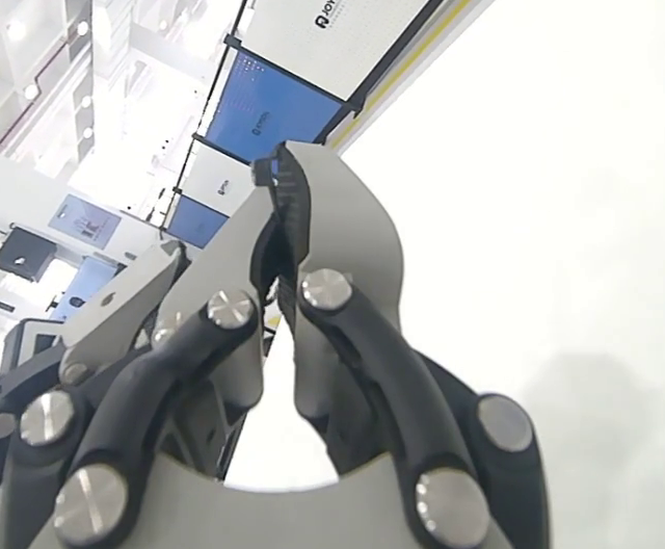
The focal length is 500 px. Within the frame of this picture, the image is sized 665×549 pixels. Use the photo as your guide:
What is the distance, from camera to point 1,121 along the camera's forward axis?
514.7 centimetres

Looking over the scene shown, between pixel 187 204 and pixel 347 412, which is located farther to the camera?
pixel 187 204

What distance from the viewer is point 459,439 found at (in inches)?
2.97

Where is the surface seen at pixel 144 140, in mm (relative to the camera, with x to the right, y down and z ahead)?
(-2462, -1803, 5883)

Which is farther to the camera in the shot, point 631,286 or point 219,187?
point 219,187

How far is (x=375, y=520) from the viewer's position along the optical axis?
0.069 meters

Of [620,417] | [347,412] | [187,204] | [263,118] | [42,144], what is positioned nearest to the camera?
[347,412]

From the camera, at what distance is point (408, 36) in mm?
2591

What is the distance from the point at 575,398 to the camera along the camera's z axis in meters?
0.234

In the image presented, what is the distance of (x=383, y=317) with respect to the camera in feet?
0.296

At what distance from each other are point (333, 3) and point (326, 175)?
2.821 metres

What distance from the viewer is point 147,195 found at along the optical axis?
5778 millimetres

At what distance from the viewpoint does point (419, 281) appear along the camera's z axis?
1.297 ft

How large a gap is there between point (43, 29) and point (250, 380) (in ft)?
22.144

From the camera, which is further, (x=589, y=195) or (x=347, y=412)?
(x=589, y=195)

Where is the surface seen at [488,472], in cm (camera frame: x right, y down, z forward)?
(2.2, 2.7, 7.5)

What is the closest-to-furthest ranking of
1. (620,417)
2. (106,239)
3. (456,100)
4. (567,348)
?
(620,417), (567,348), (456,100), (106,239)

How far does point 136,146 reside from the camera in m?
5.881

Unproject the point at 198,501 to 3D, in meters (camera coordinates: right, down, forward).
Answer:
(-0.018, 0.030, 0.069)

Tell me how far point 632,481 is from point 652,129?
16.2 centimetres

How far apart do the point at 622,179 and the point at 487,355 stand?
0.119 m

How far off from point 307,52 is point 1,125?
457.5 centimetres

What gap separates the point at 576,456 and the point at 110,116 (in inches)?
271.30
